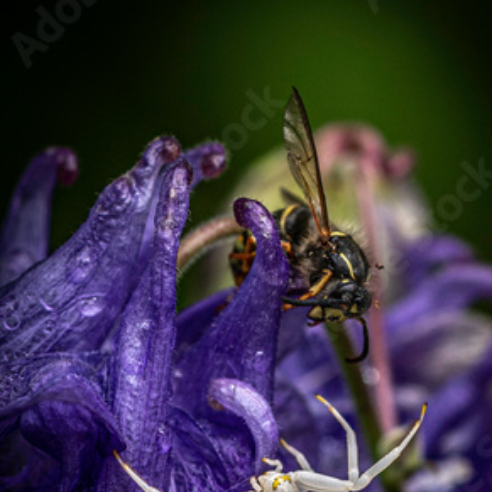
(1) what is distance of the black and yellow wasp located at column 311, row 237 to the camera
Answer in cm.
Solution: The black and yellow wasp located at column 311, row 237 sits about 8.7 cm away.
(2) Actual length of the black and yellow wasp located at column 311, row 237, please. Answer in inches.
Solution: Roughly 0.6 in at its longest.
